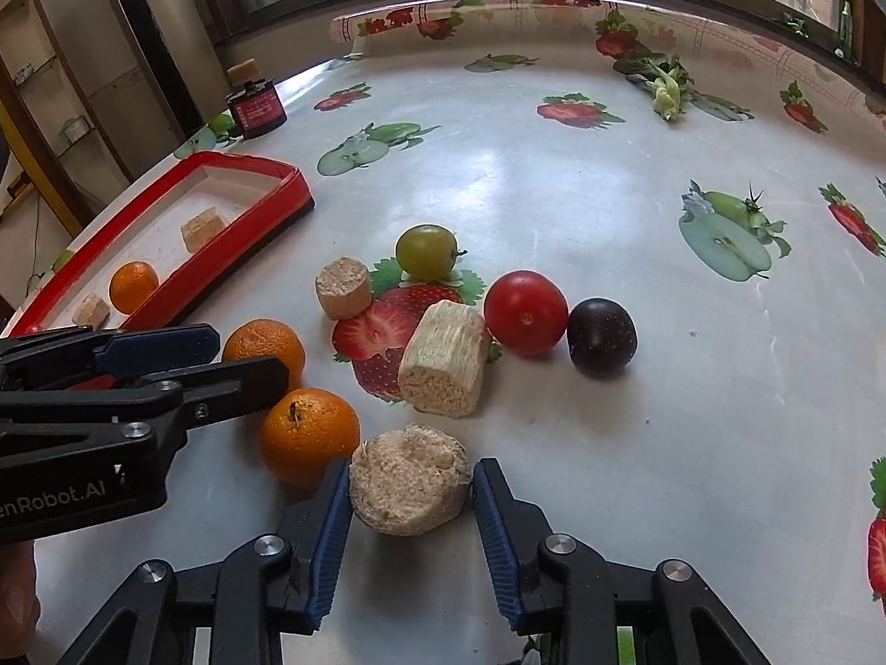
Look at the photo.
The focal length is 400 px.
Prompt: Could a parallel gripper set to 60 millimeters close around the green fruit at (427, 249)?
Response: Yes.

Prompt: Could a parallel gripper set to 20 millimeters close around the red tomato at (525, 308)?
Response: No.

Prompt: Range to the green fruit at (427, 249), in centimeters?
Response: ~17.1 centimeters.

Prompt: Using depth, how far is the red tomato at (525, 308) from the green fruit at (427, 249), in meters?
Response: ~0.058 meters.

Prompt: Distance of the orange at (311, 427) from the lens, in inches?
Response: ~4.9 inches.

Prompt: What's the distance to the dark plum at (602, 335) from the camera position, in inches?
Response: ~5.0 inches.

